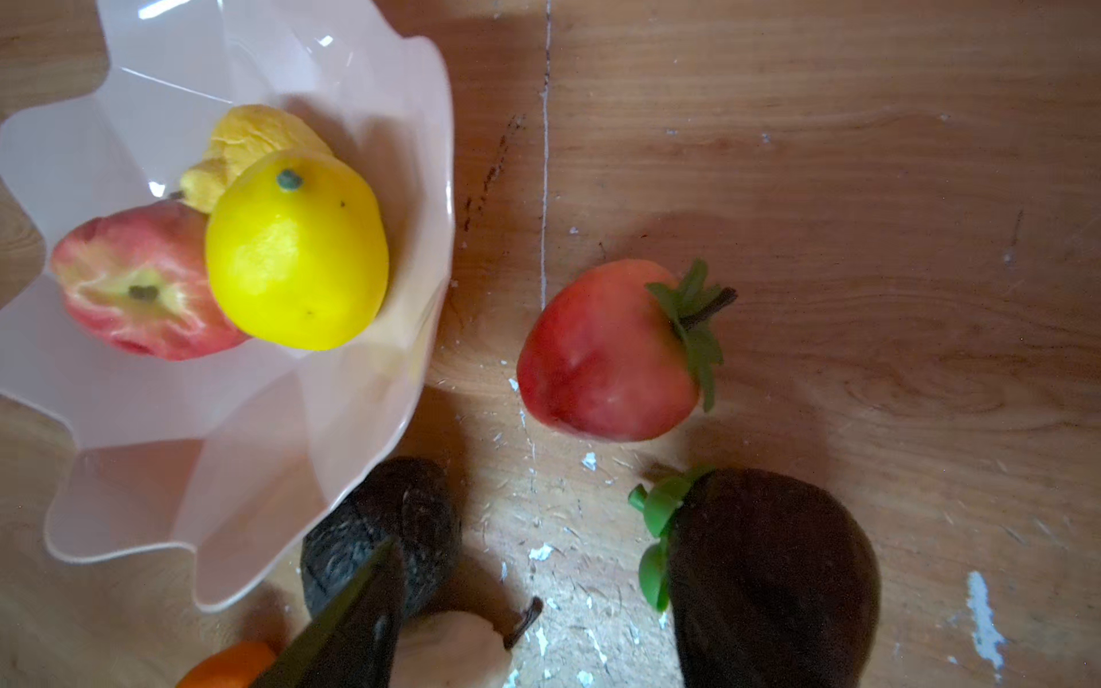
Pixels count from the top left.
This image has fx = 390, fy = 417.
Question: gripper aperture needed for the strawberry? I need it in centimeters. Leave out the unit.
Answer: 6

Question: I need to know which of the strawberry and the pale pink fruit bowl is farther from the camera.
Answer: pale pink fruit bowl

